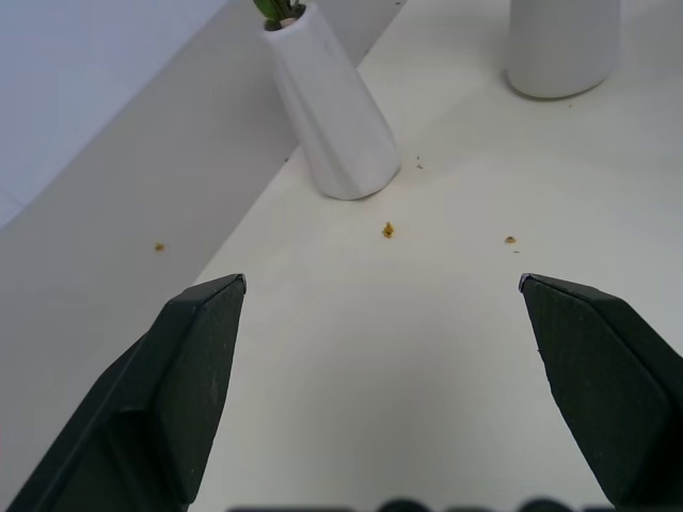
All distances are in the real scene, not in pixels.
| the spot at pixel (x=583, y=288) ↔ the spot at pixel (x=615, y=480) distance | 3.5 centimetres |
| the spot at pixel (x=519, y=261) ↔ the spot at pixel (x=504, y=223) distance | 3.4 centimetres |
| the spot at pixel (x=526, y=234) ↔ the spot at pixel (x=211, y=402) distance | 25.7 centimetres |
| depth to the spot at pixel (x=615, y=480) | 7.0 centimetres |
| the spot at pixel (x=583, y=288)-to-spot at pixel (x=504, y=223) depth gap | 21.0 centimetres |
